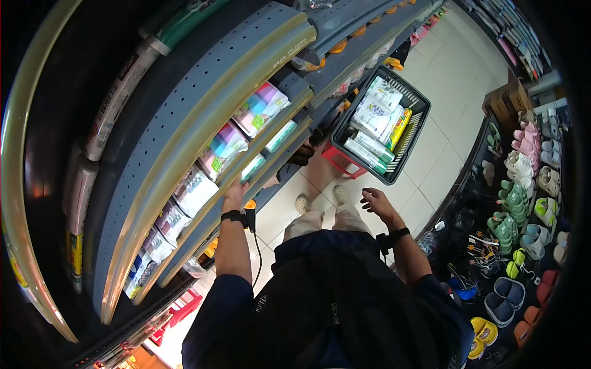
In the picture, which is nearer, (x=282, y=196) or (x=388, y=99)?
(x=388, y=99)

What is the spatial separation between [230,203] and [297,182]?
0.941 m

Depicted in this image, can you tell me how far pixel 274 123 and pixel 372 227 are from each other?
890 millimetres

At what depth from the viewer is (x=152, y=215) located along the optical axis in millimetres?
251

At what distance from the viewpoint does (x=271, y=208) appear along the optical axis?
5.000 ft

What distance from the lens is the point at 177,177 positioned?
0.245 m

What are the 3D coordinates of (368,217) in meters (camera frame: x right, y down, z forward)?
(0.538, 0.272, 1.145)

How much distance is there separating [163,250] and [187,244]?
0.803 feet

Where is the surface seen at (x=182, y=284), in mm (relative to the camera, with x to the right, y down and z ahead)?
(-642, 663, 890)

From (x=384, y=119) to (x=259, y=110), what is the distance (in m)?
0.598

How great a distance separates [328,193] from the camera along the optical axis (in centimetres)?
144.2

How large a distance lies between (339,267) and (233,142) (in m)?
0.350

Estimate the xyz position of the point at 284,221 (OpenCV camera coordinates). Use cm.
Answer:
(-2.3, 35.2, 145.1)

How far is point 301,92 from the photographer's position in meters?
0.435

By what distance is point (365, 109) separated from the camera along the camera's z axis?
732mm

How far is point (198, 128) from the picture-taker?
21.9cm

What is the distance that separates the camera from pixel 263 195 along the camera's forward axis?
1344 millimetres

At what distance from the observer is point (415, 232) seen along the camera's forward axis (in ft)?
4.462

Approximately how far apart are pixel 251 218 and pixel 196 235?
0.310m
